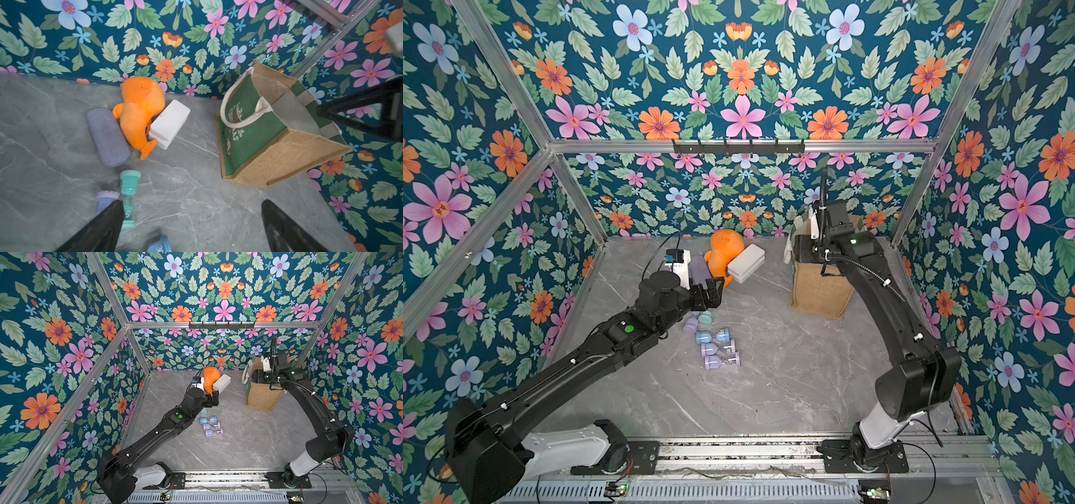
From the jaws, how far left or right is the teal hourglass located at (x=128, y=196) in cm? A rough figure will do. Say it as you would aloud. fourteen centimetres left
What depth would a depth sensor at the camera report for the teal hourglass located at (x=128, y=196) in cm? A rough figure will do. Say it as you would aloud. thirty centimetres
